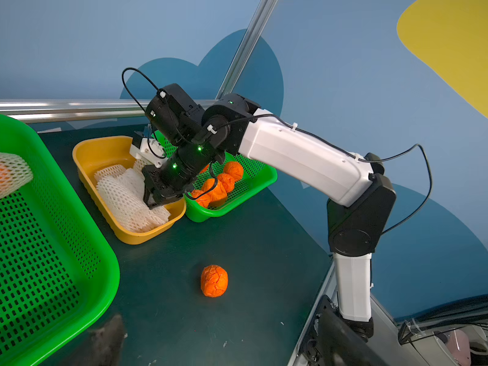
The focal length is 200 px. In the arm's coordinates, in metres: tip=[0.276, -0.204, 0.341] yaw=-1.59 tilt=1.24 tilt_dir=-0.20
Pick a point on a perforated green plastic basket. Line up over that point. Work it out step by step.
Perforated green plastic basket: at (26, 268)
Spot straight below the gripper: (123, 364)
Gap right in the picture ≈ -0.175 m
Gap up in the picture ≈ 0.106 m
Picture right, in the arm's axes = (cos(yaw), sin(yaw)) = (cos(-1.59), sin(-1.59)) = (-0.019, -1.000)
Picture up, in the arm's axes = (-sin(yaw), cos(yaw)) = (1.000, -0.019)
Move = gap right × picture right + gap up × picture up = -0.175 × (-0.019, -1.000) + 0.106 × (1.000, -0.019) = (0.109, 0.173) m
Goal = tip + move = (0.276, -0.204) + (0.109, 0.173) = (0.385, -0.031) m
Distance to move = √(0.109² + 0.173²) = 0.204 m
Lined up before the move (within 0.02 m)? 0.204 ≥ 0.02, so no
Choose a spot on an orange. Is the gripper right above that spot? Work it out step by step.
Orange: at (213, 277)
Spot straight below the gripper: (123, 364)
Gap right in the picture ≈ 0.132 m
Gap up in the picture ≈ 0.133 m
Picture right, in the arm's axes = (cos(yaw), sin(yaw)) = (cos(-1.59), sin(-1.59)) = (-0.019, -1.000)
Picture up, in the arm's axes = (-sin(yaw), cos(yaw)) = (1.000, -0.019)
Move = gap right × picture right + gap up × picture up = 0.132 × (-0.019, -1.000) + 0.133 × (1.000, -0.019) = (0.130, -0.135) m
Goal = tip + move = (0.276, -0.204) + (0.130, -0.135) = (0.406, -0.339) m
Distance to move = √(0.130² + (-0.135)²) = 0.187 m
Lined up (within 0.02 m)? 0.187 ≥ 0.02, so no
